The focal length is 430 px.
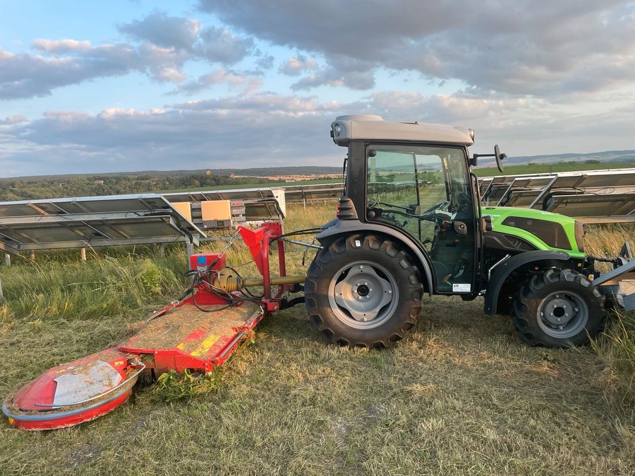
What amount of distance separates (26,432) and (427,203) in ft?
12.7

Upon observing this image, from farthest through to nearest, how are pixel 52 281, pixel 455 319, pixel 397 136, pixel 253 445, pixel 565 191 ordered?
pixel 565 191, pixel 52 281, pixel 455 319, pixel 397 136, pixel 253 445

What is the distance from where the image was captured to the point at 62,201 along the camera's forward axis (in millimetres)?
7008

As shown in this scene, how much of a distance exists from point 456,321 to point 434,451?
8.22 ft

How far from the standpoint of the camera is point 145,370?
3668mm

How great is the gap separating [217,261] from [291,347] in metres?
1.33

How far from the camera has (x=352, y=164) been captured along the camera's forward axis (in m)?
4.26

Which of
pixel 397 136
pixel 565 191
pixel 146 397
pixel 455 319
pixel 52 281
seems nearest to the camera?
pixel 146 397

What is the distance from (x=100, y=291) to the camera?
6.28 meters

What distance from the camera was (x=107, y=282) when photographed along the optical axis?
21.2 ft

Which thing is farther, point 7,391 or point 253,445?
point 7,391

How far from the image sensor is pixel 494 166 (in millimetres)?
4191

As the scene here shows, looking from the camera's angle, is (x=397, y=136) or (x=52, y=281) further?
(x=52, y=281)

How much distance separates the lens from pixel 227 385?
3.70 meters

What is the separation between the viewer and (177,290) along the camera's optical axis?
676cm

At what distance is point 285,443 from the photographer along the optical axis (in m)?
2.90

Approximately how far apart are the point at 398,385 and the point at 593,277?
9.16 feet

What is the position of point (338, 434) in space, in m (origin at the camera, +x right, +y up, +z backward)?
(0.14, -1.36, -2.98)

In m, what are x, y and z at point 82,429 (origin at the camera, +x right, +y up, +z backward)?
(-1.73, -1.41, -3.17)

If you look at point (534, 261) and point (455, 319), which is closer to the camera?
point (534, 261)

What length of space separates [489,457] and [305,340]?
228 centimetres

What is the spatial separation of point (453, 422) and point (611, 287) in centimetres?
244

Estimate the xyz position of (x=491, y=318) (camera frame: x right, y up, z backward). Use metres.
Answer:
(2.05, -0.95, -5.09)
